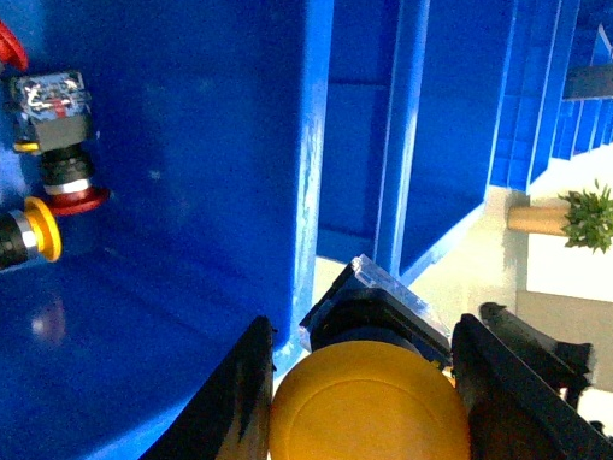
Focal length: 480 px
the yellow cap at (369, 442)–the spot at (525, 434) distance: 1.0 inches.
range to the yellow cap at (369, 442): 3.3 inches.
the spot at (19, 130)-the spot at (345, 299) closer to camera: The spot at (345, 299).
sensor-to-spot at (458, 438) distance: 3.2 inches.
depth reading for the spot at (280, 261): 9.5 inches.
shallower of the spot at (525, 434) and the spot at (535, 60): The spot at (525, 434).
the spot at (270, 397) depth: 3.6 inches.
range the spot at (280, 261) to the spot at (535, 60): 23.5 inches.
